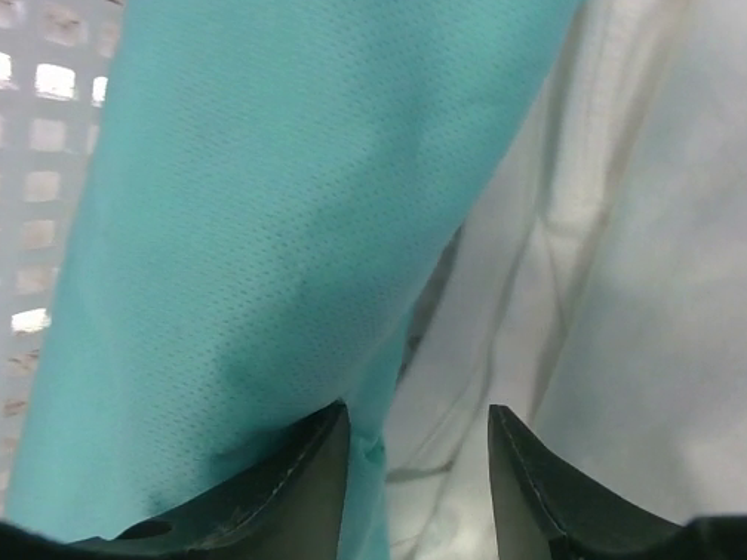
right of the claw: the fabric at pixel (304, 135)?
no
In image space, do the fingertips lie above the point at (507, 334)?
no
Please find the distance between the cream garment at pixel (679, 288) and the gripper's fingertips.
about 8.3 centimetres
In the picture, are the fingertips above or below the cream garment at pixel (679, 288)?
below
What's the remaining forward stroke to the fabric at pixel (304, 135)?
about 1.0 centimetres
